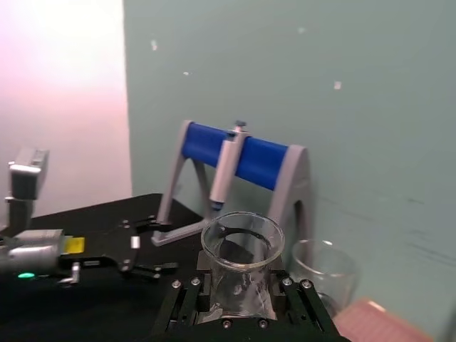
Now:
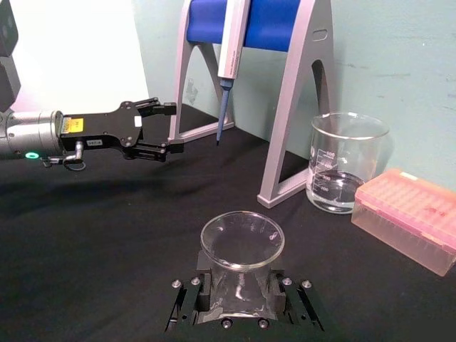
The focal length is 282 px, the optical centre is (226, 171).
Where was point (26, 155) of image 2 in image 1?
[20, 275]
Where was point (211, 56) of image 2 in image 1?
[201, 168]
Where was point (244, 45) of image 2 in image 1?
[235, 175]
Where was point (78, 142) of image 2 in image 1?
[76, 263]
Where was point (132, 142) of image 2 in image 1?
[129, 266]
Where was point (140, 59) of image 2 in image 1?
[129, 146]
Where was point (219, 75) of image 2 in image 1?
[212, 197]
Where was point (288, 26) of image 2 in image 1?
[273, 170]
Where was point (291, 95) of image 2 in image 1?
hidden
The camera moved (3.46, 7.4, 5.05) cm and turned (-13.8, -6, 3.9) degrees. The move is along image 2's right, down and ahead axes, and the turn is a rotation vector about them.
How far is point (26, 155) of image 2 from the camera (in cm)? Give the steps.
In image 1: (20, 275)
Lens distortion: small
Without the rotation = (20, 275) rotated by (13.8, 6, -3.9) degrees = (77, 210)
Shift in y = 210 - 155 = 55 px
Pixels from centre = 210 - 171 = 39 px
Depth = (focal length * move down - pixels from centre * move ahead) / shift = (282 * 7.4 - 39 * 5.05) / 55 = (2086.8 - 196.95) / 55 = 1889.85 / 55 = 34.4 cm
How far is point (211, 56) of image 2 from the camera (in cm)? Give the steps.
In image 1: (201, 168)
Lens distortion: small
Without the rotation = (201, 168) rotated by (13.8, 6, -3.9) degrees = (228, 99)
Shift in y = 99 - 56 = 43 px
Pixels from centre = 99 - 171 = -72 px
Depth = (focal length * move down - pixels from centre * move ahead) / shift = (282 * 7.4 - (-72) * 5.05) / 43 = (2086.8 - (-363.6)) / 43 = 2450.4 / 43 = 57.0 cm
